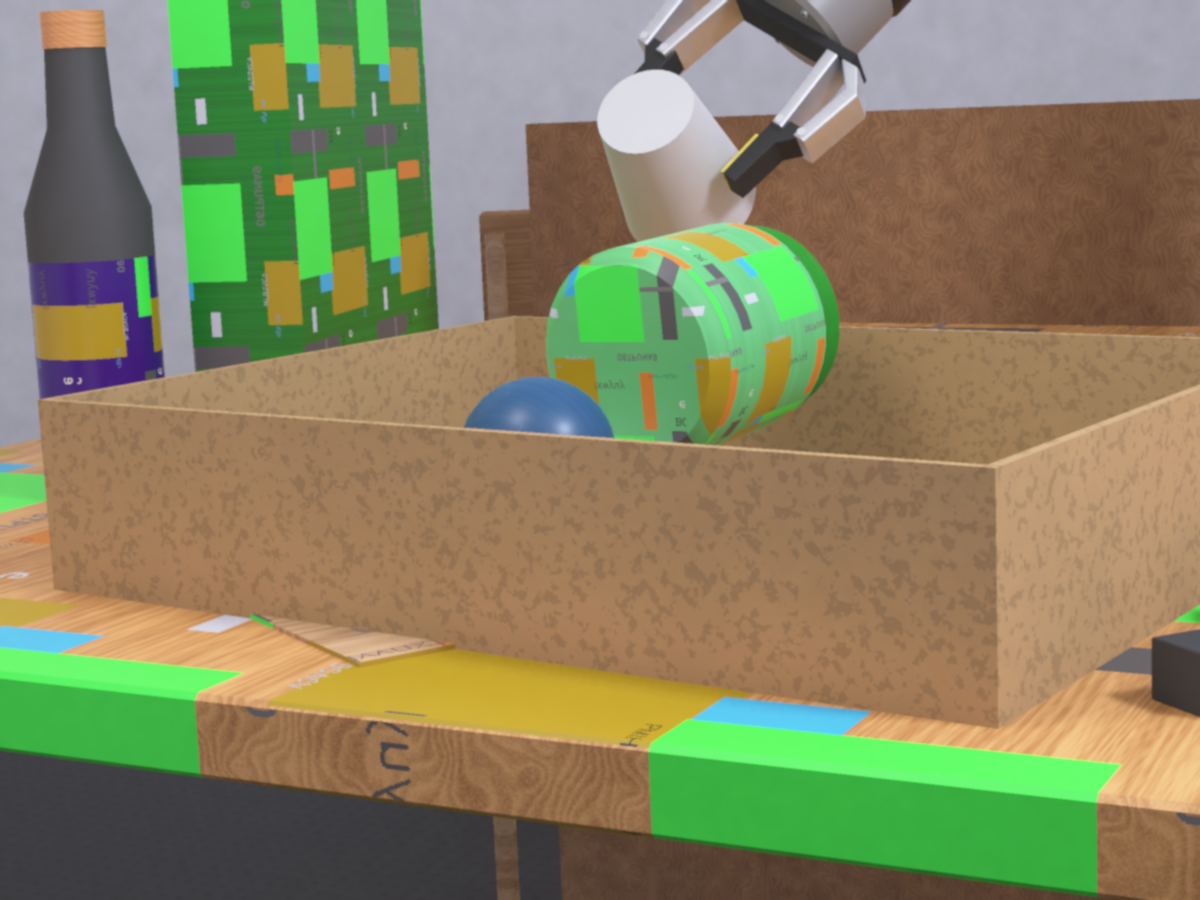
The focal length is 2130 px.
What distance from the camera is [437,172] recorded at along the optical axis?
4.152 m

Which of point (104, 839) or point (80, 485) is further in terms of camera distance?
point (104, 839)

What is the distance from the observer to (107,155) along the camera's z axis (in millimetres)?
999

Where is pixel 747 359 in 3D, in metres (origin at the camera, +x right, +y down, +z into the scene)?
(0.057, -0.035, 0.819)

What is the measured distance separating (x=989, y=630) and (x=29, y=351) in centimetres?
383.6

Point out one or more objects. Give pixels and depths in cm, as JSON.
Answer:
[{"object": "cup", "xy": [667, 157], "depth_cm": 105.3}, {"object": "bottle", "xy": [88, 227], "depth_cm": 99.0}]

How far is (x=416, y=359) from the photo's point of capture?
39.17 inches

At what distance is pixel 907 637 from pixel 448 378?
1.448ft

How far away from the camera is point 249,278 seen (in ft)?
3.386

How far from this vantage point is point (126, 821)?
3060 mm

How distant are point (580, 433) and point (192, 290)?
1.199 feet

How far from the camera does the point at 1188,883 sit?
0.535 meters

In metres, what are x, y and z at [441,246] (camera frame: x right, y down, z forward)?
(-0.311, -0.400, 4.176)

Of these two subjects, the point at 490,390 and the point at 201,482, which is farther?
the point at 490,390

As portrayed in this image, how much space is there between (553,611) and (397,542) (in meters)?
0.067

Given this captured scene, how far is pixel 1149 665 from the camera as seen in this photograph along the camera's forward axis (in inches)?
25.95

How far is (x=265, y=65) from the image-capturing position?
1.012 metres

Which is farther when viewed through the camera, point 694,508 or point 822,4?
point 822,4
